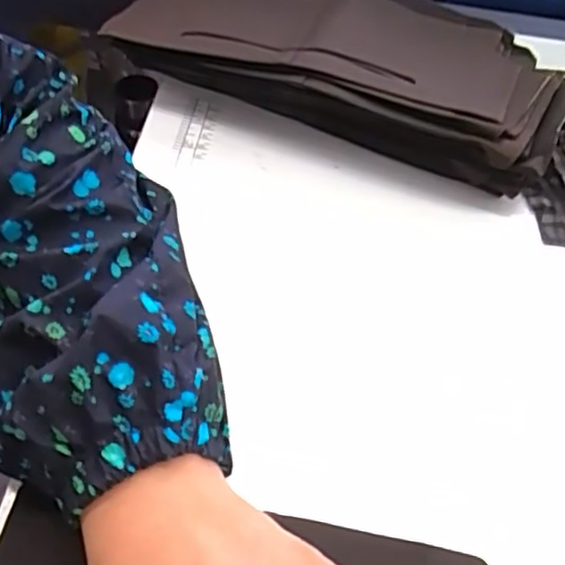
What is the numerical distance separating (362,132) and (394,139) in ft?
0.071

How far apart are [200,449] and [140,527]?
1.53 inches

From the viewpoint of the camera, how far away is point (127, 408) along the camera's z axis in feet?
0.790

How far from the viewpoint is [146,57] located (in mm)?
430

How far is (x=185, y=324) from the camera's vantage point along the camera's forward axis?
27.0cm

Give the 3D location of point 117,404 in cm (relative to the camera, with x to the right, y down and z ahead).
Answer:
(-6.4, 4.8, 24.2)

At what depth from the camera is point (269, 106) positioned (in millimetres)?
442

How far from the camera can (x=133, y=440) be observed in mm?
240

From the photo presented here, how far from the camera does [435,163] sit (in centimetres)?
41.8

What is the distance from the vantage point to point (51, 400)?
23.7cm

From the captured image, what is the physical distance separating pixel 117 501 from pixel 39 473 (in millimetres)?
36

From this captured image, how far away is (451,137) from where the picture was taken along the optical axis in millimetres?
394

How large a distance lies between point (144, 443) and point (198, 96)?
0.951ft

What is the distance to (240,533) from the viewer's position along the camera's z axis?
235 mm

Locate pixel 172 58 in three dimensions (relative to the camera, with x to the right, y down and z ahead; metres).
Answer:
(-0.071, -0.143, 0.419)

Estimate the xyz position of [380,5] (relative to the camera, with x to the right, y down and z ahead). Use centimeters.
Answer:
(7.2, -20.3, 48.9)

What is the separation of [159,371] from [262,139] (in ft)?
0.781

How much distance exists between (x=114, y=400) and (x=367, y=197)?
250 millimetres
